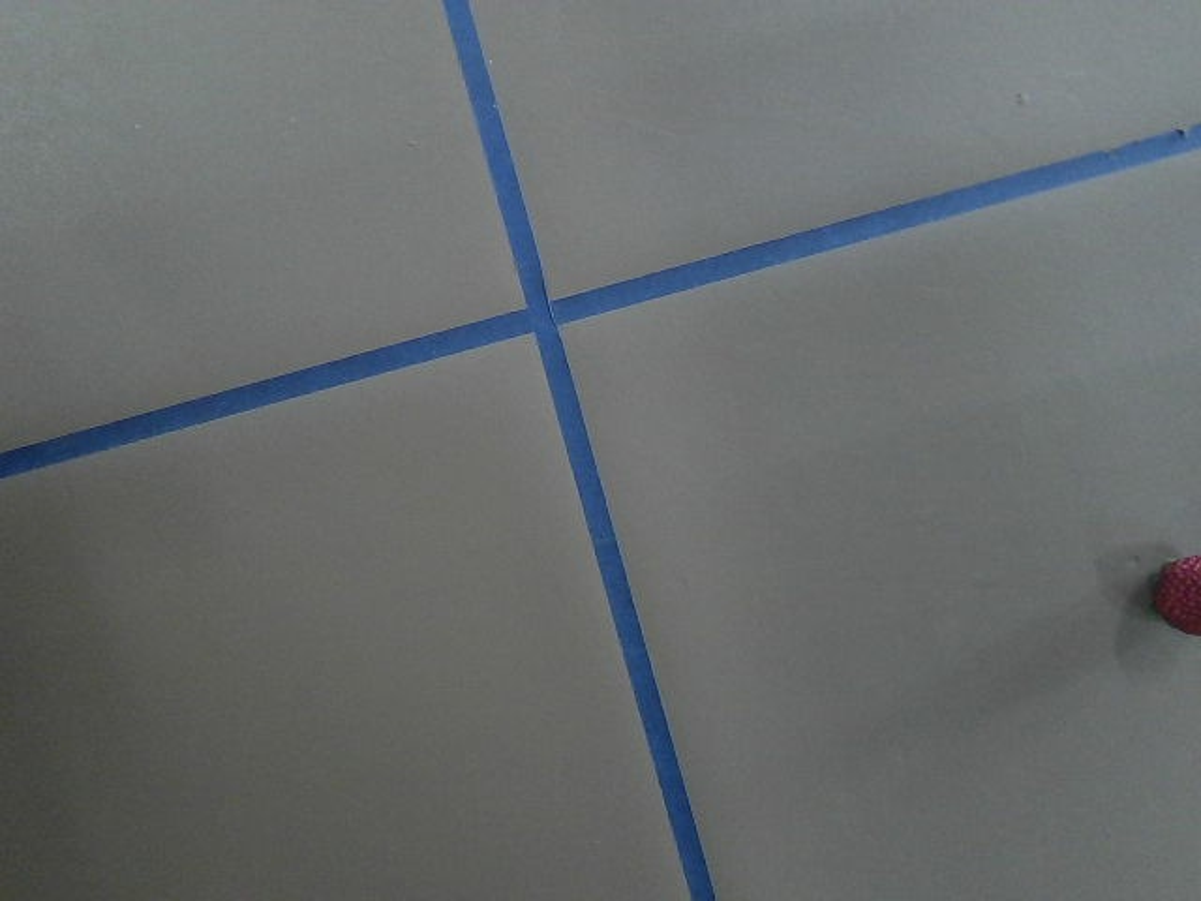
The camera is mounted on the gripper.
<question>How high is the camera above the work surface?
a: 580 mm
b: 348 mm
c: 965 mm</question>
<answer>b</answer>
